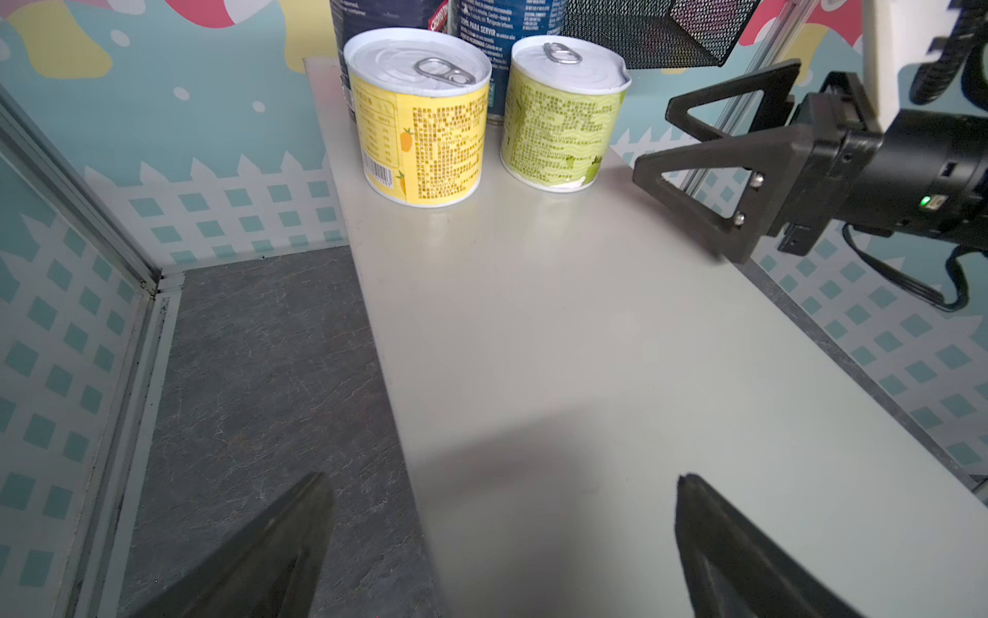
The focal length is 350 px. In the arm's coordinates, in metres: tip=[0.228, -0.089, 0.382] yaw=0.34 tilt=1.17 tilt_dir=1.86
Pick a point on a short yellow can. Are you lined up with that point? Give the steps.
Short yellow can: pixel (420, 73)
Where the gripper would land if lowered vertically: (487, 518)
Offset right in the picture ≈ -0.044 m
Offset up in the picture ≈ 0.172 m
Picture right, in the arm's axes = (cos(yaw), sin(yaw)) = (cos(0.34), sin(0.34)) = (0.943, 0.333)
Picture up, in the arm's axes = (-sin(yaw), cos(yaw)) = (-0.333, 0.943)
Move = offset right · picture right + offset up · picture up = -0.044 · (0.943, 0.333) + 0.172 · (-0.333, 0.943) = (-0.099, 0.148) m
Goal = tip + move = (0.228, -0.089) + (-0.099, 0.148) = (0.129, 0.059) m
Length of the move = √((-0.099)² + 0.148²) = 0.178 m
Lined up (within 0.02 m)? 0.178 ≥ 0.02, so no
